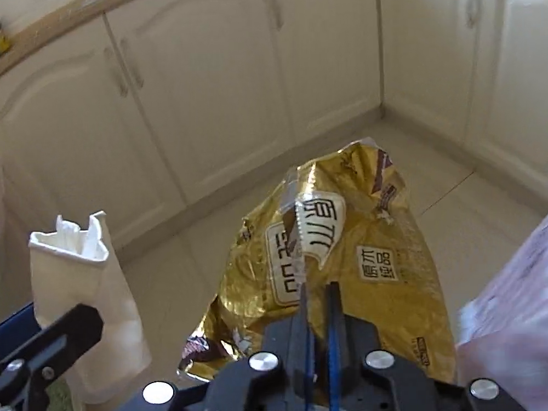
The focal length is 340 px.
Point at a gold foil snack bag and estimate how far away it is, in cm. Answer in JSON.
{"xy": [340, 258], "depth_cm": 13.4}
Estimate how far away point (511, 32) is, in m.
0.698
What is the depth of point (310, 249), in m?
0.133
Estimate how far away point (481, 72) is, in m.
0.864
